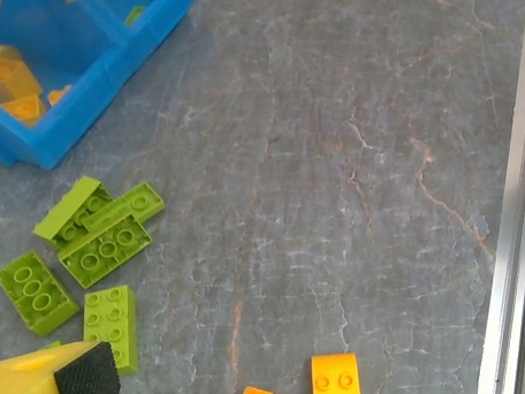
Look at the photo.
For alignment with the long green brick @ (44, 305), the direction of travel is left.
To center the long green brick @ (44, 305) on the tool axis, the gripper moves 22.5 centimetres left and 15.5 centimetres down.
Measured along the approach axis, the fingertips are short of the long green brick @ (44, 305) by 20.3 centimetres.
